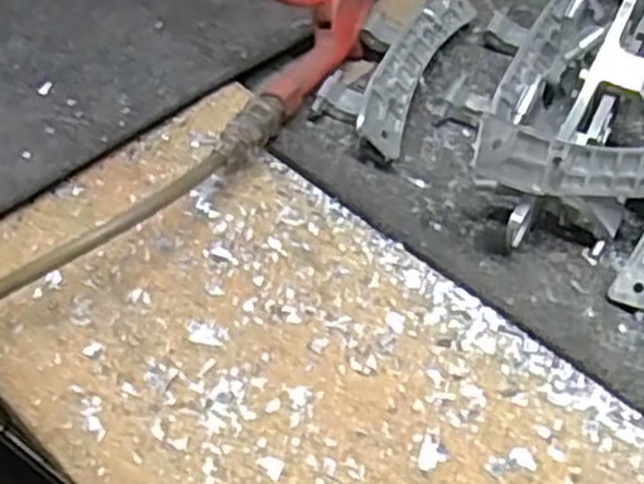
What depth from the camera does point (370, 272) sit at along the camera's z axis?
0.438 m

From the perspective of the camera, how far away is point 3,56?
1.817ft

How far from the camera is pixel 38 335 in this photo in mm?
419

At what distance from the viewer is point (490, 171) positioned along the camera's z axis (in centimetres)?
39.5

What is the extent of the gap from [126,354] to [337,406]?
108mm

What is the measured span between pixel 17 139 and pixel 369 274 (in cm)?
23.1

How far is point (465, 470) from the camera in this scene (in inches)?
14.44

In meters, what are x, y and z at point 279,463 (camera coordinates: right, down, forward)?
(-0.019, 0.099, 0.371)

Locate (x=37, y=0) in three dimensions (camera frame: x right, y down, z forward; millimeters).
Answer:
(-198, -168, 585)

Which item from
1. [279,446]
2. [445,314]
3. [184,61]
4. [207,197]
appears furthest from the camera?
[184,61]

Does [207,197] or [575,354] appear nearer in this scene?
[575,354]

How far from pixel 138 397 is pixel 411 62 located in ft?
0.842

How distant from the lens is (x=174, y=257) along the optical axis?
1.480 ft

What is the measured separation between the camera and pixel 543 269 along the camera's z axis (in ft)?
1.427

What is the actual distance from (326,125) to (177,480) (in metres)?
0.235

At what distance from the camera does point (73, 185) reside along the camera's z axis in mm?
483

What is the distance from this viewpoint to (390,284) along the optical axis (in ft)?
1.420

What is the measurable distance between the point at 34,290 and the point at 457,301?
0.219 meters

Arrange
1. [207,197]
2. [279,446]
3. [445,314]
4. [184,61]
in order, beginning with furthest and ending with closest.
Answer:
[184,61] > [207,197] > [445,314] > [279,446]

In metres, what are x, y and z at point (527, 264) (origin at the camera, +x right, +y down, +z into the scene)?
(0.108, 0.012, 0.436)

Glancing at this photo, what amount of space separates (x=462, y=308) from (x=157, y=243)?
0.169 meters

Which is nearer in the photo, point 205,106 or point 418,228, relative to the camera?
point 418,228

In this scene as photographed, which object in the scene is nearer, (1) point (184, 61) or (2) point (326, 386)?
(2) point (326, 386)
